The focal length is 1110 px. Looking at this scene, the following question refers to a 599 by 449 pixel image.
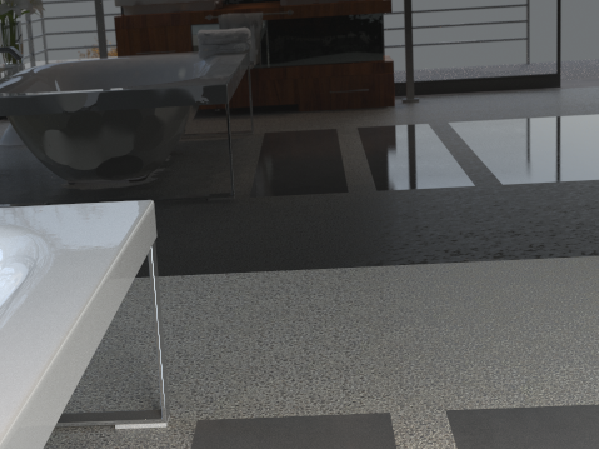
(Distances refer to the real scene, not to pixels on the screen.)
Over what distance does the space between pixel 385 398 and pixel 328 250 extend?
1.13 m

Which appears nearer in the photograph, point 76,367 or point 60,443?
point 76,367

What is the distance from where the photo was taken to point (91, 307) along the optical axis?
1700 mm

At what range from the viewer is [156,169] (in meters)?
3.59

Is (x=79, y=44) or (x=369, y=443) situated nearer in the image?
(x=369, y=443)

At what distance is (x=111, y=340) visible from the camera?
10.0 ft

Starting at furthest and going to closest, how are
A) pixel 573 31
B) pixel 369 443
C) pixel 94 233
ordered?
pixel 573 31 > pixel 369 443 > pixel 94 233

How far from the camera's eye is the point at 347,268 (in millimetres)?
3660

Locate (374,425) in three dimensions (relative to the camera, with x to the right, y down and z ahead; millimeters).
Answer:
(162, 438, 2416)

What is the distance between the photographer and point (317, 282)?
352cm

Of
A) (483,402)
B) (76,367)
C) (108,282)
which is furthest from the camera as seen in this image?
(483,402)

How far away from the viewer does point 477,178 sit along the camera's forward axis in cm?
359

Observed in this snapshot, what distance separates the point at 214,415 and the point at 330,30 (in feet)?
4.78

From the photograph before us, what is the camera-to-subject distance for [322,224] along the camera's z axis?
363 centimetres

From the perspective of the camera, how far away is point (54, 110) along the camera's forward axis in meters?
3.55

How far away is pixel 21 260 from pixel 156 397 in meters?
0.72

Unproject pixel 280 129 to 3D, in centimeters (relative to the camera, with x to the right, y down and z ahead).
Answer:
(-6, -30, 356)

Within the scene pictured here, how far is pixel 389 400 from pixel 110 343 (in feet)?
2.88

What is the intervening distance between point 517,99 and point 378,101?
0.44 meters

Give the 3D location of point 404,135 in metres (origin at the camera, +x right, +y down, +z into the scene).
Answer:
(0.33, -0.28, 3.56)

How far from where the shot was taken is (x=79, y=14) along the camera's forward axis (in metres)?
3.48

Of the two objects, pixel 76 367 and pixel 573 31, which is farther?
pixel 573 31

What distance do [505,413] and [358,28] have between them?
148cm
